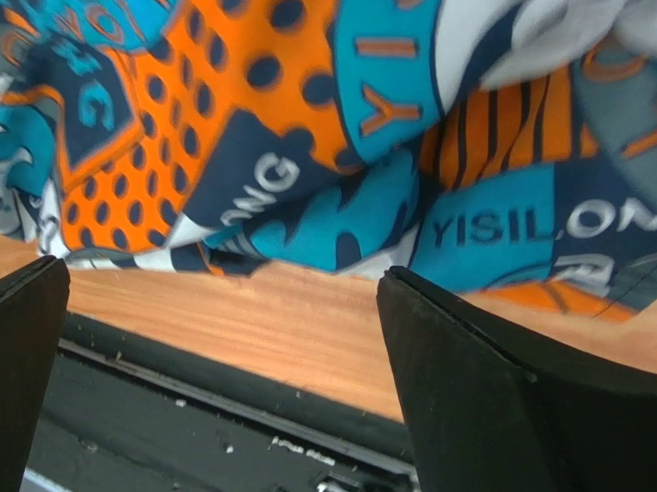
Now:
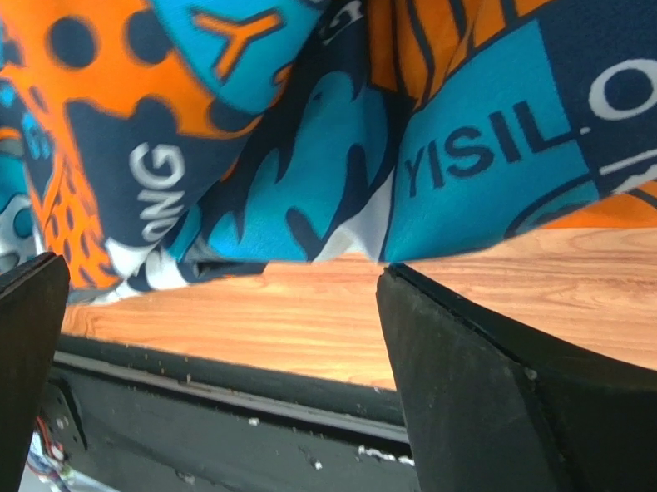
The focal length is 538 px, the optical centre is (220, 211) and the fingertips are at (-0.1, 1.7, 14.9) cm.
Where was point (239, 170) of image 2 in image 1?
[309, 195]
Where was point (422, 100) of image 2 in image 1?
[452, 187]
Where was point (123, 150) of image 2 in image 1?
[257, 155]
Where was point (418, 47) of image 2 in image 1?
[457, 155]
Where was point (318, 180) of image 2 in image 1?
[372, 217]
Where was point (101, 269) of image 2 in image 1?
[150, 236]
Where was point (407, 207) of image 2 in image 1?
[431, 252]
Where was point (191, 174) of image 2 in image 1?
[294, 188]
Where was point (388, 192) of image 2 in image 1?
[413, 238]
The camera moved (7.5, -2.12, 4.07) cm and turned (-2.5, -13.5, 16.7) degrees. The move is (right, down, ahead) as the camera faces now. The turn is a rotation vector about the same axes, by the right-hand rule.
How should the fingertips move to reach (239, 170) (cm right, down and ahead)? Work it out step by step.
Match in image 1: (309, 195)
Lens distortion: small
Without the rotation = (309, 195) rotated by (2.5, 13.5, -16.7) degrees = (433, 124)
Parallax in x = 433 − 239 = 194 px
Pixels from centre = 433 − 220 = 213 px
Depth = (focal length × move right − pixels from centre × move ahead) / parallax = (538 × 7.5 − 213 × 4.07) / 194 = (4035 − 866.91) / 194 = 3168.09 / 194 = 16.3 cm
Right of the camera = (x − centre x) × depth / focal length = (239 − 220) × 16.3 / 538 = 0.6 cm
Down from the camera = (y − centre y) × depth / focal length = (170 − 211) × 16.3 / 538 = -1.2 cm
From the fingertips = (right, down, depth) − fingertips = (0.6, -1.2, 16.3) − (-0.1, 1.7, 14.9) = (0.7, -2.9, 1.4) cm
Would closing now pinch that exact spot? no
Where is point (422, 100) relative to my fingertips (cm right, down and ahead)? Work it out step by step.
Match in image 1: (452, 187)
Lens distortion: small
Without the rotation = (452, 187) rotated by (2.5, 13.5, -16.7) degrees = (599, 63)
Parallax in x = 599 − 422 = 177 px
Pixels from centre = 599 − 220 = 379 px
Depth = (focal length × move right − pixels from centre × move ahead) / parallax = (538 × 7.5 − 379 × 4.07) / 177 = (4035 − 1542.53) / 177 = 2492.47 / 177 = 14.1 cm
Right of the camera = (x − centre x) × depth / focal length = (422 − 220) × 14.1 / 538 = 5.3 cm
Down from the camera = (y − centre y) × depth / focal length = (100 − 211) × 14.1 / 538 = -2.9 cm
From the fingertips = (right, down, depth) − fingertips = (5.3, -2.9, 14.1) − (-0.1, 1.7, 14.9) = (5.4, -4.6, -0.8) cm
Would closing now pinch that exact spot? no
